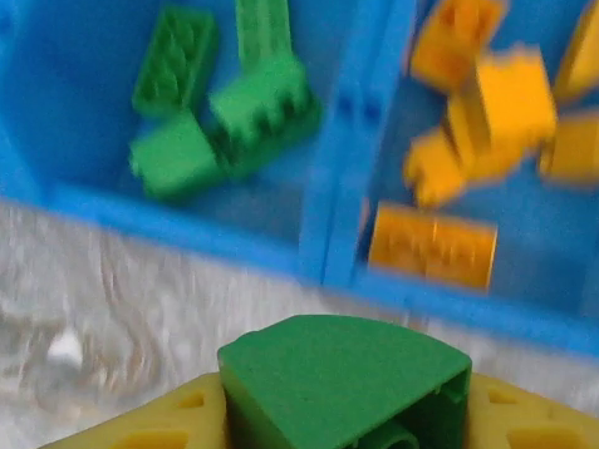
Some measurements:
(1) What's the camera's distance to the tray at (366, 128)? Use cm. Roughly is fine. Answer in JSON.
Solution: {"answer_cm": 18}
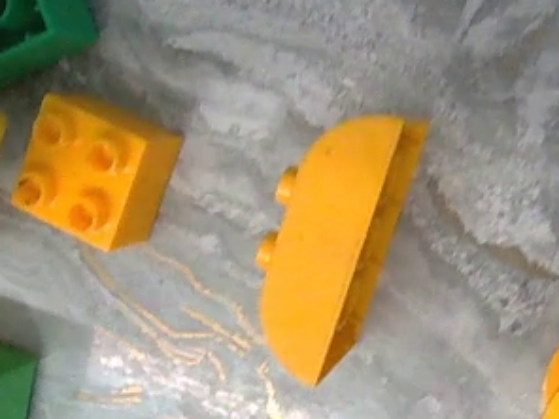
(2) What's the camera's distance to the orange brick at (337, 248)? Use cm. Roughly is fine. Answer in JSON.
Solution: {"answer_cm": 16}
